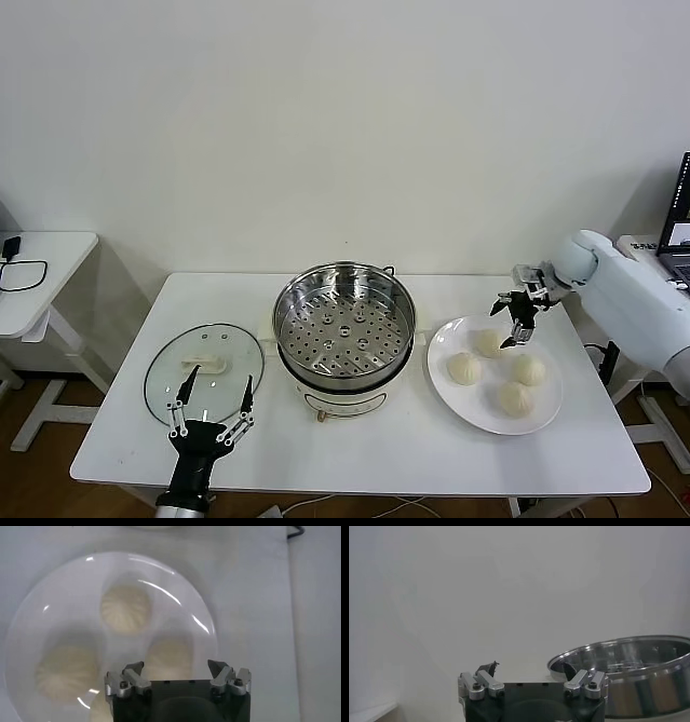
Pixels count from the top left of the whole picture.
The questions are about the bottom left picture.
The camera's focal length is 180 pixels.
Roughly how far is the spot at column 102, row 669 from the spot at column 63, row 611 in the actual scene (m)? ~0.113 meters
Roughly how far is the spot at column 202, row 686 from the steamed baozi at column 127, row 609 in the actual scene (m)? ~0.164 meters
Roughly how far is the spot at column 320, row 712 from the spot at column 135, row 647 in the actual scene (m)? ~0.380 meters
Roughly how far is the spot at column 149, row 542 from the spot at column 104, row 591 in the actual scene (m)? ~0.126 meters
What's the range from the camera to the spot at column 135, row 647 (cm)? ~29.8 centimeters
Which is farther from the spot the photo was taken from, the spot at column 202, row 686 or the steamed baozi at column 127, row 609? the steamed baozi at column 127, row 609
